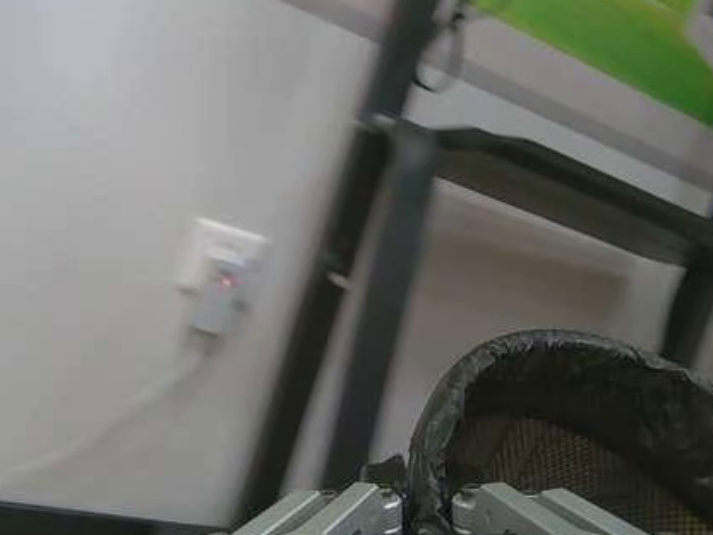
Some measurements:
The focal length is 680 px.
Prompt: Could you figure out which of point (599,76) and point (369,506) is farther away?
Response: point (599,76)

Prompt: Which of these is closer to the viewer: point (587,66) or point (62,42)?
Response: point (62,42)

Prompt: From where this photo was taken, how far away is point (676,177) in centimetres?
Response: roughly 98 cm

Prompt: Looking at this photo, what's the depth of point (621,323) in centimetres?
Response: roughly 100 cm

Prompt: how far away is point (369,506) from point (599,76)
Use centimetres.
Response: roughly 88 cm

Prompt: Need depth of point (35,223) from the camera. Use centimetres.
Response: roughly 73 cm

